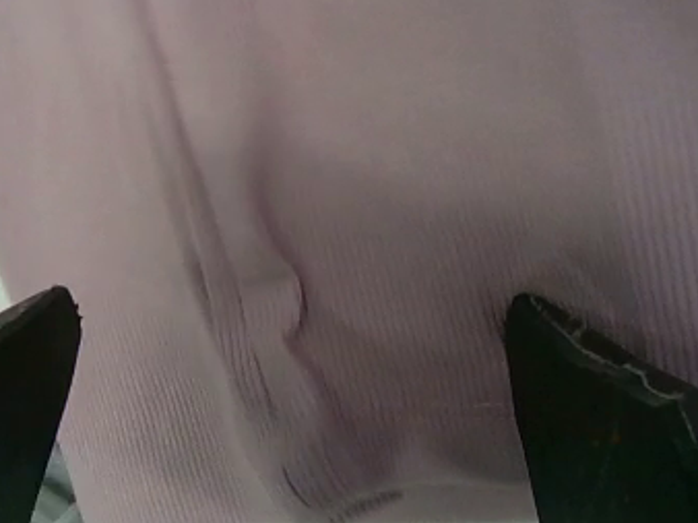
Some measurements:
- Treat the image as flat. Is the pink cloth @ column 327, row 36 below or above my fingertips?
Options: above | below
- above
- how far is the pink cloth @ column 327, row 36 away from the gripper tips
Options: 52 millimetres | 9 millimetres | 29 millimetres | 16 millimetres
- 52 millimetres
